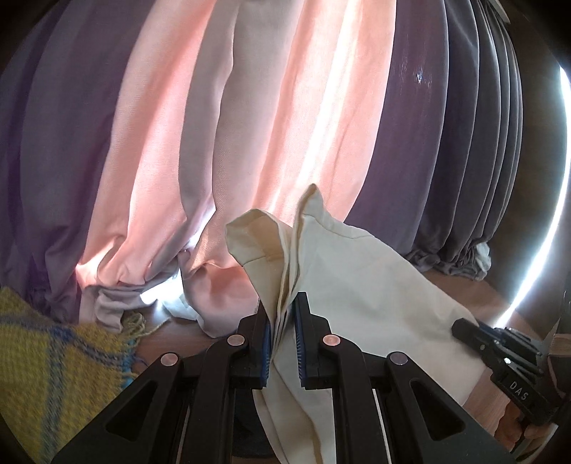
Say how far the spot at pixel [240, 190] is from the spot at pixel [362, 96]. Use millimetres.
approximately 210 millimeters
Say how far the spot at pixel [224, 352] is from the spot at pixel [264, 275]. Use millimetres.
approximately 47 millimeters
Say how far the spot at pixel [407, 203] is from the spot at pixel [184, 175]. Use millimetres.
approximately 430 millimeters
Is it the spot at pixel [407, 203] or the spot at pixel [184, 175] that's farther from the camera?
the spot at pixel [407, 203]
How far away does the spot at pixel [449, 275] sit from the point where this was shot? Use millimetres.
approximately 675 millimeters
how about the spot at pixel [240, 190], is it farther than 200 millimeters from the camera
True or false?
true
